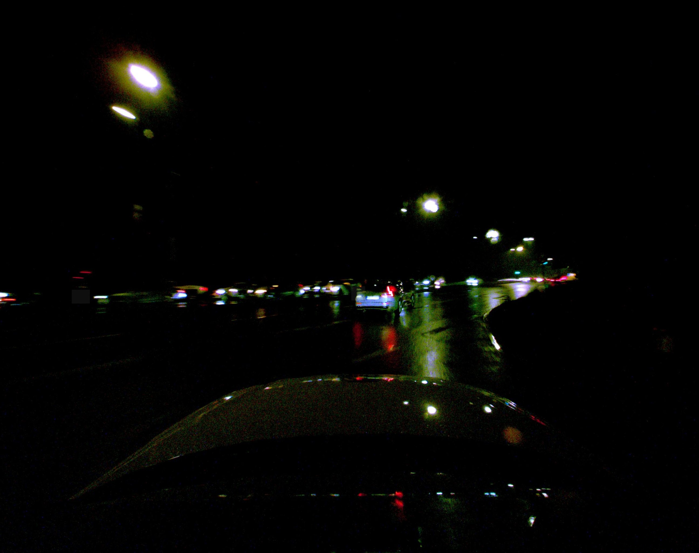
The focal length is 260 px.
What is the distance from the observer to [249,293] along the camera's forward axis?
18009mm

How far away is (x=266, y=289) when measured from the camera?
1780 cm

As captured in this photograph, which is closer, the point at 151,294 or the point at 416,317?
the point at 416,317

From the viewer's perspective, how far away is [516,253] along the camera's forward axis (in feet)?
57.2

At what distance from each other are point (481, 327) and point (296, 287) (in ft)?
46.9

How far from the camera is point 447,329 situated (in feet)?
24.8

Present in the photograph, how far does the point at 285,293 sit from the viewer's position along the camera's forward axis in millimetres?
18755

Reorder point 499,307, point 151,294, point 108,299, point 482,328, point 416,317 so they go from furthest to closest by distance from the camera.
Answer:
point 151,294 → point 108,299 → point 499,307 → point 416,317 → point 482,328

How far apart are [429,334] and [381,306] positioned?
2918 mm

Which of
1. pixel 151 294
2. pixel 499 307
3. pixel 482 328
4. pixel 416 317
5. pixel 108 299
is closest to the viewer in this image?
pixel 482 328

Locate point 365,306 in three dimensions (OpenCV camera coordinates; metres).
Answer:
(0.40, 1.17, 9.96)

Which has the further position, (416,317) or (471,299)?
(471,299)

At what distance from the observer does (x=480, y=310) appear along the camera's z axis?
38.0 feet

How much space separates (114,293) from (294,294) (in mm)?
11397

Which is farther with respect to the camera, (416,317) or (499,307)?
(499,307)

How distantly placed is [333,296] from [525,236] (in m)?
13.6

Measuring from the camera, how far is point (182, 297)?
19.8 meters

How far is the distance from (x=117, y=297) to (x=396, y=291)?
59.9 feet

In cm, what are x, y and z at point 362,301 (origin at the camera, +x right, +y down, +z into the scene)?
(31, 100, 1010)

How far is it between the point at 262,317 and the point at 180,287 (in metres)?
13.5

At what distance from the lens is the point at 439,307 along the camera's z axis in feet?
41.8

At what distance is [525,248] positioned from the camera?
17.1m

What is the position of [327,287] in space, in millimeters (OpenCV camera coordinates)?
(-2334, 1118, 22609)
